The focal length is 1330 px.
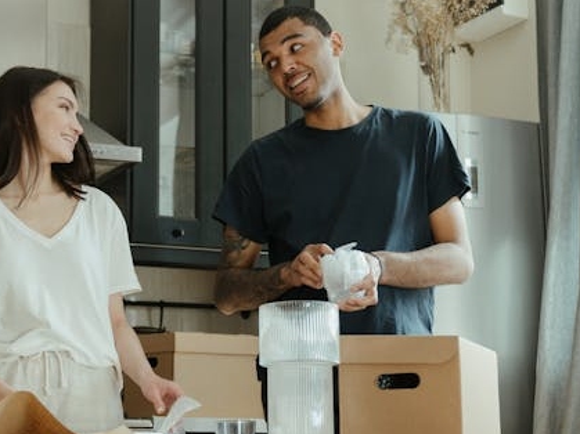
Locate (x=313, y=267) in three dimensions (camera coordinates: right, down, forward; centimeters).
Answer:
(4, 9, 230)

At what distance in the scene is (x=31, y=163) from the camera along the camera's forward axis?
2.30m

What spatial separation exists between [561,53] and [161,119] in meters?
1.24

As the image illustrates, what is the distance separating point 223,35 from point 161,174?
50 centimetres

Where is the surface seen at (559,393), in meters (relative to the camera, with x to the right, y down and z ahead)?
(0.79, 0.52, 3.93)

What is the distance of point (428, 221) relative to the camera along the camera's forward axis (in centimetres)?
265

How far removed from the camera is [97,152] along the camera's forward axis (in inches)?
150

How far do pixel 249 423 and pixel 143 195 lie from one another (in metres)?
2.52

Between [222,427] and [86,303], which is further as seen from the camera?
[86,303]

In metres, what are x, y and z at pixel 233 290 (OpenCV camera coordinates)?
(-0.11, 0.15, 2.67)

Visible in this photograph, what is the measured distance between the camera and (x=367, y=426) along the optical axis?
1.92 meters

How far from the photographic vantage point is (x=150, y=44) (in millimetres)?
4087

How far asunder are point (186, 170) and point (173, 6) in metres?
0.53

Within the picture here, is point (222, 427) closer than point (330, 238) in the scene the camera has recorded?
Yes

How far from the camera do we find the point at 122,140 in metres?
4.07

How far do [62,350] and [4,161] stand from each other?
0.37 meters

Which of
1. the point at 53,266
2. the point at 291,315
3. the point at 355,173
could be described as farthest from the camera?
the point at 355,173

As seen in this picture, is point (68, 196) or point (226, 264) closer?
point (68, 196)

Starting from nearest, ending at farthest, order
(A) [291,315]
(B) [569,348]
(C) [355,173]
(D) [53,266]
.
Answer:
(A) [291,315]
(D) [53,266]
(C) [355,173]
(B) [569,348]

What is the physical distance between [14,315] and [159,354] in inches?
62.4

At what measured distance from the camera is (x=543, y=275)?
13.4ft

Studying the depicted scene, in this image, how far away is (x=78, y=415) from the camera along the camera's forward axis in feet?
7.08

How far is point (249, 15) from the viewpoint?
4.25m
